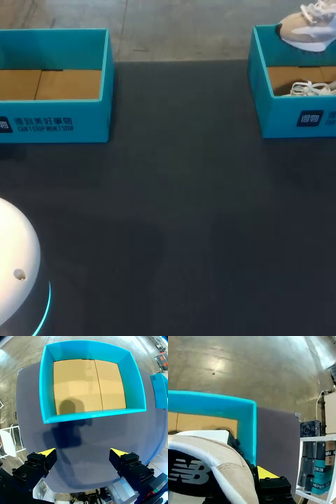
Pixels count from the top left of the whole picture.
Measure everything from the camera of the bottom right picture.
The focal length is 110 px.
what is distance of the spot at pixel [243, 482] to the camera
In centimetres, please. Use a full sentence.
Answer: The depth of the spot at pixel [243, 482] is 6.5 centimetres.
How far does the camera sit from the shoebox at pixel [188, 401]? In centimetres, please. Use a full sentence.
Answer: The shoebox at pixel [188, 401] has a depth from the camera of 23.1 centimetres.
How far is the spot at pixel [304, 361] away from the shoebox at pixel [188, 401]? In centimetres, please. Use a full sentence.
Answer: The direct distance between the spot at pixel [304, 361] and the shoebox at pixel [188, 401] works out to 275.7 centimetres.
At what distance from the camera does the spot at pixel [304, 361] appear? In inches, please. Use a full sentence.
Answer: Measured from the camera, the spot at pixel [304, 361] is 83.8 inches away.
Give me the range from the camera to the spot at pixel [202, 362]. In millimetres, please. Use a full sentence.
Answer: The spot at pixel [202, 362] appears at a camera distance of 1153 millimetres.
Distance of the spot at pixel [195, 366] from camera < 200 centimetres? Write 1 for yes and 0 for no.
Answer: 1
